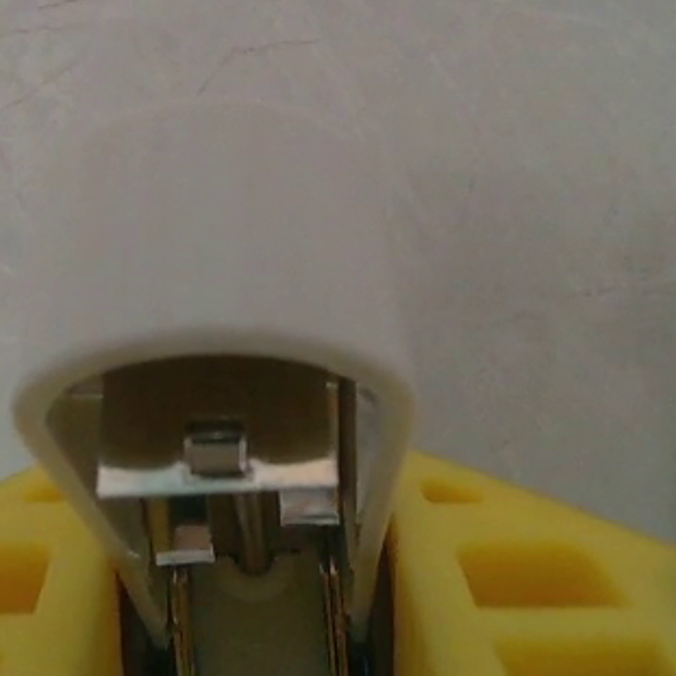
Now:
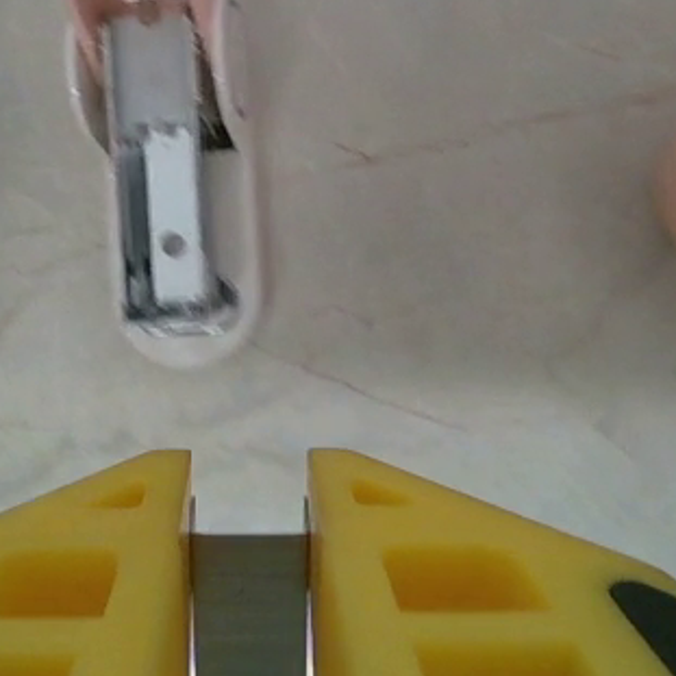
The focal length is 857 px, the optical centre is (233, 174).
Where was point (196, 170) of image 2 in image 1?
out of view
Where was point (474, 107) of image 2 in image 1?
out of view
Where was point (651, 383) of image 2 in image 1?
out of view
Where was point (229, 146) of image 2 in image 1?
out of view
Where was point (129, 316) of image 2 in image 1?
out of view
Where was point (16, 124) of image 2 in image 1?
hidden
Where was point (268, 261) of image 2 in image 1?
out of view
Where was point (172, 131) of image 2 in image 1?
out of view
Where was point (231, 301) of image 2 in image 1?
out of view
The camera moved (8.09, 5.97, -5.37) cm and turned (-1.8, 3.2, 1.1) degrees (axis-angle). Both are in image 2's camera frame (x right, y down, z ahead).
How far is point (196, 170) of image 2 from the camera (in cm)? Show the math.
In image 1: out of view, so can't triangulate
Depth ≈ 14.4 cm
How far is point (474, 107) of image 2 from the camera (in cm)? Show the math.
In image 1: out of view, so can't triangulate
Depth ≈ 15.4 cm
